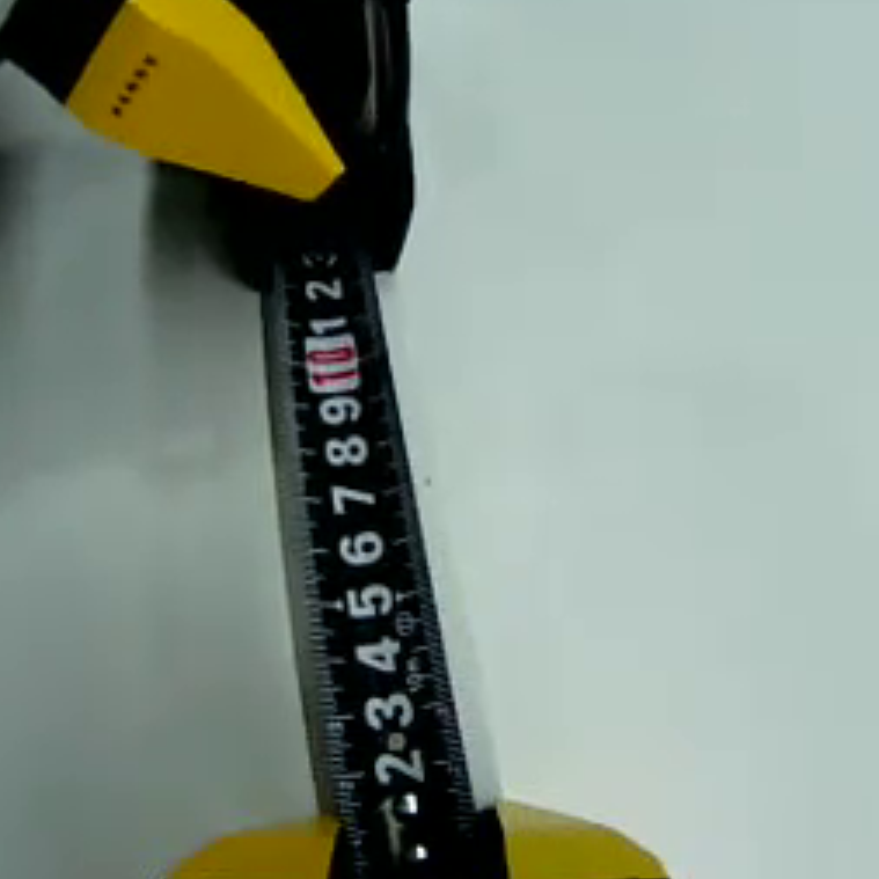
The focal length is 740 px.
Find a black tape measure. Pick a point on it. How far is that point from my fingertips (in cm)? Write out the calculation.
Where the fingertips would meet: pixel (413, 805), depth ≈ 12.5 cm
Black tape measure: pixel (366, 613), depth ≈ 12.5 cm
Forward = object depth - fingertip depth = 12.5 - 12.5 = 0.0 cm
Right of the fingertips ≈ -0.8 cm
Down from the fingertips ≈ -3.7 cm
Total distance = sqrt(forward^2 + right^2 + down^2) = sqrt(0.0^2 + (-0.8)^2 + (-3.7)^2) = 3.8 cm
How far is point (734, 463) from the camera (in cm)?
15.5
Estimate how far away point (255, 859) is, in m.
0.088
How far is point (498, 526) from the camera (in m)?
0.149
